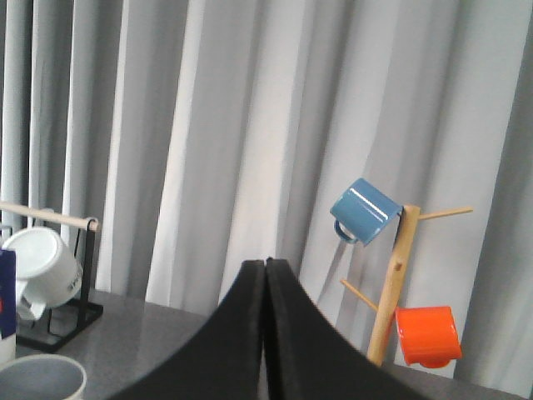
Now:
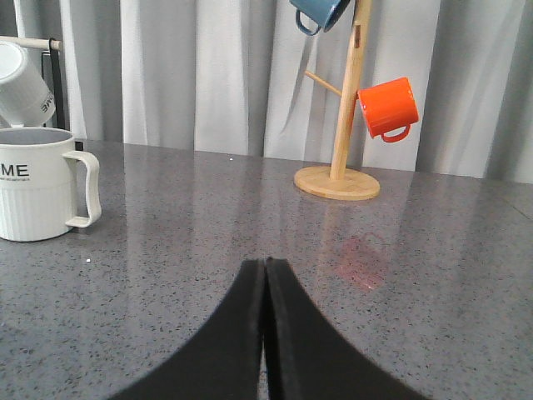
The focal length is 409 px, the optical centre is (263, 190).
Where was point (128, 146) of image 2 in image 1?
[150, 305]
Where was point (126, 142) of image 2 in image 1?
[148, 300]
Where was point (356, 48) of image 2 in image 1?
[397, 271]
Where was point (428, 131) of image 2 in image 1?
[469, 336]
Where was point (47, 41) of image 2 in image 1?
[85, 222]
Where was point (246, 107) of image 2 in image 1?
hidden
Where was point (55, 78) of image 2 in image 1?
[88, 253]
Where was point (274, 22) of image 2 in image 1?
[312, 205]
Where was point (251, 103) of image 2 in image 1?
hidden
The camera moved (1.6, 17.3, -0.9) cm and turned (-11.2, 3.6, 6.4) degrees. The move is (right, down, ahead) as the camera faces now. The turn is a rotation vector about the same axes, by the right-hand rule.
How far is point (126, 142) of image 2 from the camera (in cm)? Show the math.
In image 1: (148, 300)
Lens distortion: small
Corrected for the turn = (148, 300) rotated by (11.2, -3.6, -6.4) degrees = (133, 232)
Parallax in y = 232 − 142 = 90 px
Pixels from centre = 232 − 190 = 42 px
Depth = (focal length × move down − pixels from centre × move ahead) ÷ parallax = (409 × 17.3 − 42 × (-0.9)) ÷ 90 = (7075.7 − (-37.8)) ÷ 90 = 7113.5 ÷ 90 = 79.0 cm
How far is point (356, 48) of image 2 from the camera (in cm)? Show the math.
In image 1: (397, 271)
Lens distortion: small
Corrected for the turn = (397, 271) rotated by (11.2, -3.6, -6.4) degrees = (371, 176)
Parallax in y = 176 − 48 = 128 px
Pixels from centre = 176 − 190 = -14 px
Depth = (focal length × move down − pixels from centre × move ahead) ÷ parallax = (409 × 17.3 − (-14) × (-0.9)) ÷ 128 = (7075.7 − 12.6) ÷ 128 = 7063.1 ÷ 128 = 55.2 cm
